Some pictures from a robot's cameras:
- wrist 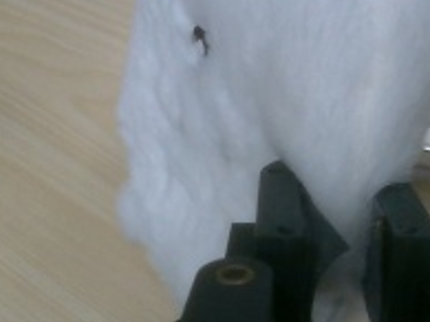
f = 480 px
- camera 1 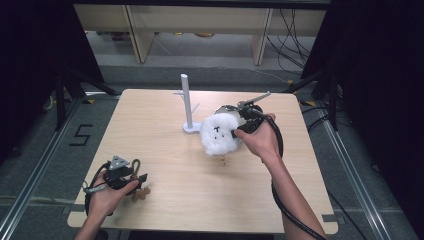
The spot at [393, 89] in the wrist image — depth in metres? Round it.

0.08 m

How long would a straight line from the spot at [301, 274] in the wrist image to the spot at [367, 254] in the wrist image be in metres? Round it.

0.02 m

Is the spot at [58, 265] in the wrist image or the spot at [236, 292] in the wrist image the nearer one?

The spot at [236, 292] in the wrist image

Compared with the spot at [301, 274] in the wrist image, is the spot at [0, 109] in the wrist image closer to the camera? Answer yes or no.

No

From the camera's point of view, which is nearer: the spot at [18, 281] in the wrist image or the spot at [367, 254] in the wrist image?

The spot at [367, 254] in the wrist image

